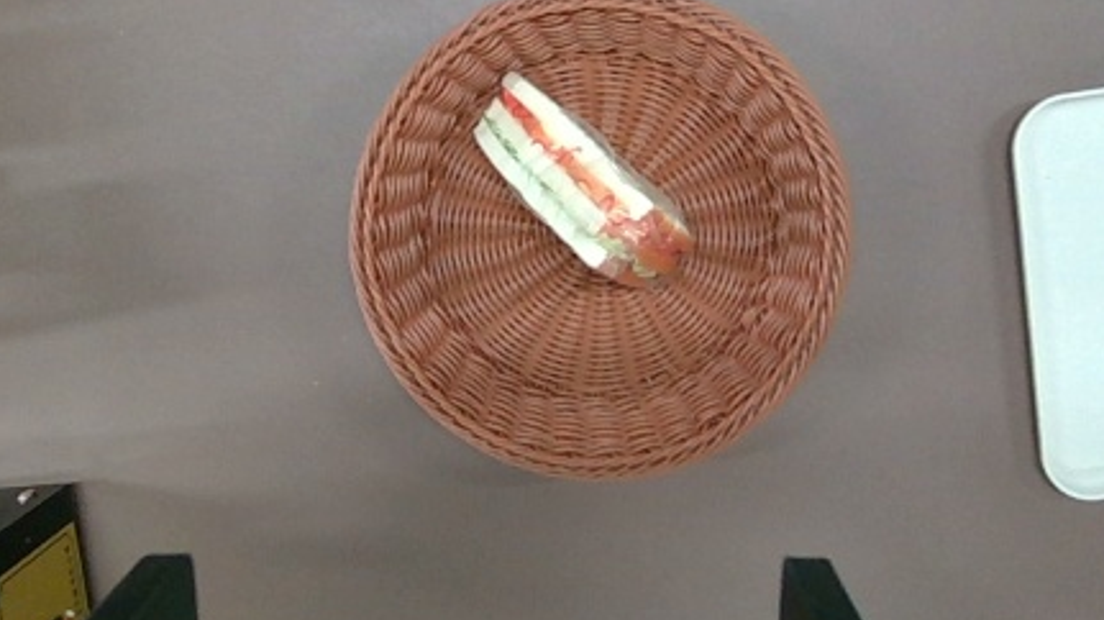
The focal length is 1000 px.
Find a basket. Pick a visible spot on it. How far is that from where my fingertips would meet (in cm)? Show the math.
Where the fingertips would meet: pixel (496, 572), depth: about 16.3 cm
Basket: pixel (439, 344), depth: about 61.9 cm
Ahead = object depth - fingertip depth = 61.9 - 16.3 = 45.6 cm
Right of the fingertips: about -6.9 cm
Down from the fingertips: about 0.4 cm
Straight-line distance = sqrt(ahead^2 + right^2 + down^2) = sqrt(45.6^2 + (-6.9)^2 + 0.4^2) = 46.1 cm
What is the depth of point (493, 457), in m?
0.656
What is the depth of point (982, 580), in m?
0.661
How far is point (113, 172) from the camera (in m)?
0.637
